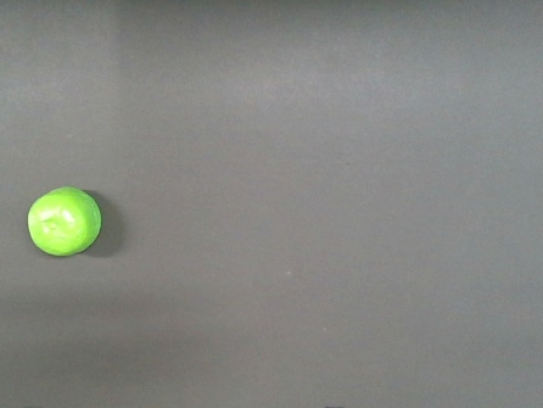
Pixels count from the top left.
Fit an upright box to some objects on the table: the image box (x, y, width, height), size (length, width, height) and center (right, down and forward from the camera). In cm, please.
1. green apple: [28, 186, 73, 70]; [7.1, 6.9, 6.8]; [-22.6, 1.6, 51.0] cm

